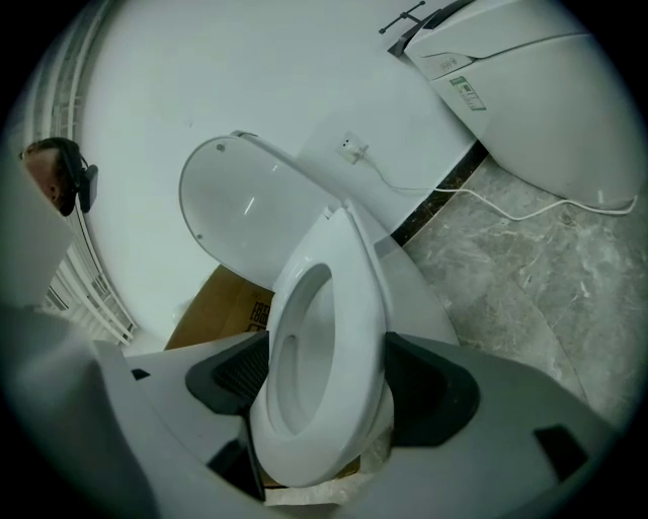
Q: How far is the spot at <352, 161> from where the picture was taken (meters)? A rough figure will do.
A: 0.46 m.
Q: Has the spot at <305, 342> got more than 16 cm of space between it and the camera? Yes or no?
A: Yes
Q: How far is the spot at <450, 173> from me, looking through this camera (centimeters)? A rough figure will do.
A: 45 cm or so.
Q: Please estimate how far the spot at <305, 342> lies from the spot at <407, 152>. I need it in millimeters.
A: roughly 673 mm
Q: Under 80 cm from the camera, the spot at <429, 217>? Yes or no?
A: Yes
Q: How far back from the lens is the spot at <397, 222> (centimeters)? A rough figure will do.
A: I'd say 58 cm.
